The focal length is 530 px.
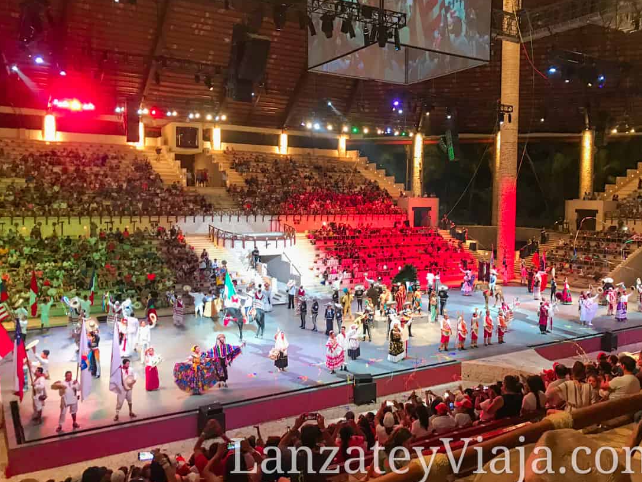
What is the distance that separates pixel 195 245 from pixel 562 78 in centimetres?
1706

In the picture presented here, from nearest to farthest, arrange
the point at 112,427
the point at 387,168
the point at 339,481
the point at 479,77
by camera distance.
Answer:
the point at 339,481 < the point at 112,427 < the point at 479,77 < the point at 387,168

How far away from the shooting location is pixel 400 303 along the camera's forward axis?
16657 mm

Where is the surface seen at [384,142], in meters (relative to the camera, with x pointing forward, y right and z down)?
(38.25, 4.57, -7.15)

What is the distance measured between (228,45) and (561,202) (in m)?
24.5

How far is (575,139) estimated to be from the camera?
3351cm

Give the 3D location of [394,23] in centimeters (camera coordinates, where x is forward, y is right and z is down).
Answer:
(1395, 195, -572)

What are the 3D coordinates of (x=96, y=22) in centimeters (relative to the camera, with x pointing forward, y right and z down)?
(2389, -1001, -977)

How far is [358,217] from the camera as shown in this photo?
1133 inches

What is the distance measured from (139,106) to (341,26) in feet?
56.3

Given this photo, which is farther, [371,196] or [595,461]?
[371,196]

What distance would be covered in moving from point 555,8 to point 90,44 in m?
20.0

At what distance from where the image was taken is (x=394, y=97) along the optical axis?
30036 mm

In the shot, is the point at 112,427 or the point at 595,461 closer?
the point at 595,461

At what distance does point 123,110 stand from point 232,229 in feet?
30.5

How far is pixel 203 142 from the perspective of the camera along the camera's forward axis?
32.1 metres

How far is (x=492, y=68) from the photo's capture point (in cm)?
2865

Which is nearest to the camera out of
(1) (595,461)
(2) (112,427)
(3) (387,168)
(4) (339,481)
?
(1) (595,461)

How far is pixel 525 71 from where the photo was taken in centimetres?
2844

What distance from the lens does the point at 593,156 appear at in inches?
1287

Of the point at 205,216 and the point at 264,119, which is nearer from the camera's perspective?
the point at 205,216

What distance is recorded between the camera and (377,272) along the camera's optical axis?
24.1 metres

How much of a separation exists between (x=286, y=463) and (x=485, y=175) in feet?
123
